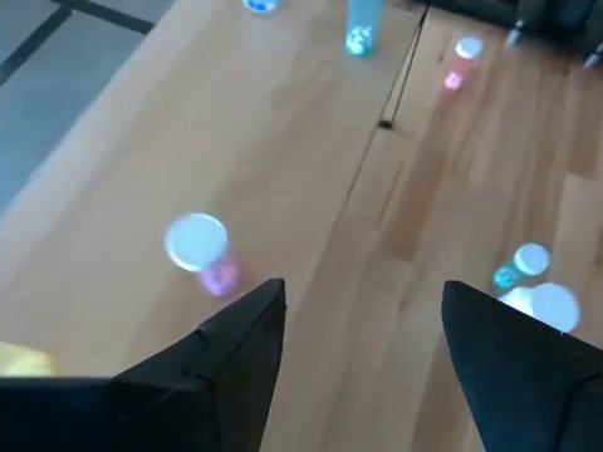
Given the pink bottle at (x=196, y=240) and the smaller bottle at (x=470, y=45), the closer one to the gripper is the pink bottle.
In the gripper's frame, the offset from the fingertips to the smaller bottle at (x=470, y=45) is 14.1 cm right, 9.4 cm up and 40.1 cm forward.
